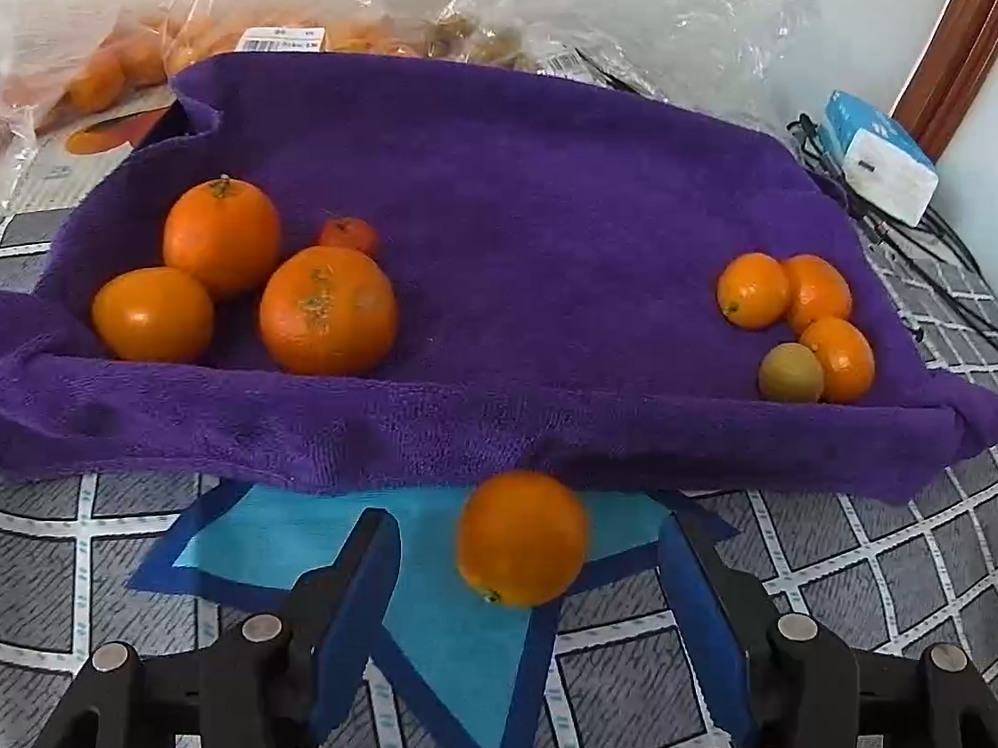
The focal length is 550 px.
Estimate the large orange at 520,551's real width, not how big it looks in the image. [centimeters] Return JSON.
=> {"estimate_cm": 3.1}
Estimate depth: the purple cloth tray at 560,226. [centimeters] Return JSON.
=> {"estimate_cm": 22.9}
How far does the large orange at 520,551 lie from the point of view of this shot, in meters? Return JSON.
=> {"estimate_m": 0.120}
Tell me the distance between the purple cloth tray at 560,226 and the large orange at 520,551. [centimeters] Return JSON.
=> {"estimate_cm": 15.2}
